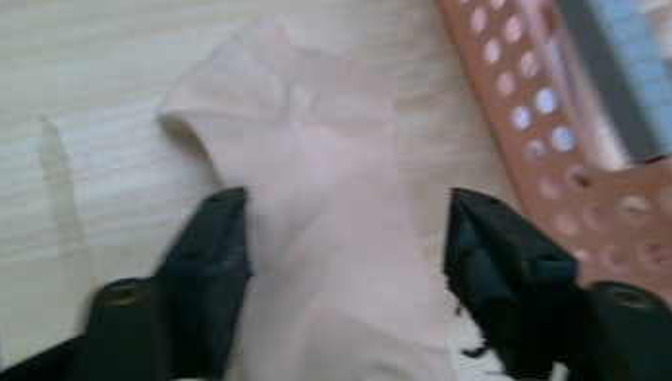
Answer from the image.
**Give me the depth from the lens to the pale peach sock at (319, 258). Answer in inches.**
Estimated at 6.0 in.

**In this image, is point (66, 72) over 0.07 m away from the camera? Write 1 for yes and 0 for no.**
1

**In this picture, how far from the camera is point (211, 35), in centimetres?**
It's about 18.1 cm away.

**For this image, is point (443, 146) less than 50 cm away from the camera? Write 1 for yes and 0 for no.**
1

